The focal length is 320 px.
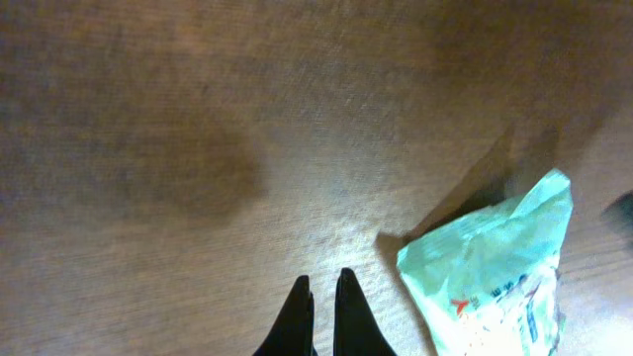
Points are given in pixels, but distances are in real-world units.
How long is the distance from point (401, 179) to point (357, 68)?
0.049 metres

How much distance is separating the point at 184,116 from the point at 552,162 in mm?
178

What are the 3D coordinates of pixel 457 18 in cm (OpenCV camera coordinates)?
(5.0, -5.7, 11.3)

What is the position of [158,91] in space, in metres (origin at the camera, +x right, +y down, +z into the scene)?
(-0.042, -0.023, 0.086)

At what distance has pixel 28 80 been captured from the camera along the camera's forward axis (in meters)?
0.074

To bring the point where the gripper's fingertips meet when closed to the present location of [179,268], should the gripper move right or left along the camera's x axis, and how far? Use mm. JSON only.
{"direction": "left", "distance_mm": 45}

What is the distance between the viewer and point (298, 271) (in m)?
0.127

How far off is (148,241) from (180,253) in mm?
11

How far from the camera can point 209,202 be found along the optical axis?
0.336ft

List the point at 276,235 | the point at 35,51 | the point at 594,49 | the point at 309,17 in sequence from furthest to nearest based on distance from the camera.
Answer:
the point at 594,49 → the point at 276,235 → the point at 309,17 → the point at 35,51

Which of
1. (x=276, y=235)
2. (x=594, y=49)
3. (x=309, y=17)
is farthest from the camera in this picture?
(x=594, y=49)

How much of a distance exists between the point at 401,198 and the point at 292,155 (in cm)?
5.3

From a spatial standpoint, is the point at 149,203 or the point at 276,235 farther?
the point at 276,235

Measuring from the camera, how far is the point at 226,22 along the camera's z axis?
0.282ft

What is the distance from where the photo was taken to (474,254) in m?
0.138

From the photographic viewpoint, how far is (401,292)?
0.157 metres

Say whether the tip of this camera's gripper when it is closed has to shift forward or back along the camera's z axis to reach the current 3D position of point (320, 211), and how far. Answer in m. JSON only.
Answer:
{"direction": "forward", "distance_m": 0.025}

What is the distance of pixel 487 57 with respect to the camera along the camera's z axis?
0.124 metres

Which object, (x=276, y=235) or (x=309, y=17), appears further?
(x=276, y=235)

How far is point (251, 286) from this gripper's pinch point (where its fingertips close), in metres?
0.036

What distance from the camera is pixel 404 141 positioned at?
4.87 inches

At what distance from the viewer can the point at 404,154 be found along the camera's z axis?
0.126 metres

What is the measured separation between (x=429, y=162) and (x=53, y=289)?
0.446ft

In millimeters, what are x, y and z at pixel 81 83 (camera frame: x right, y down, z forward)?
(-58, -24, 78)

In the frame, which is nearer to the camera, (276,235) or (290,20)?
(290,20)

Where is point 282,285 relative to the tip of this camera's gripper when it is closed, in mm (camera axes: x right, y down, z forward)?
(-13, 8, 31)

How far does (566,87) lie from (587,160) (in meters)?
0.057
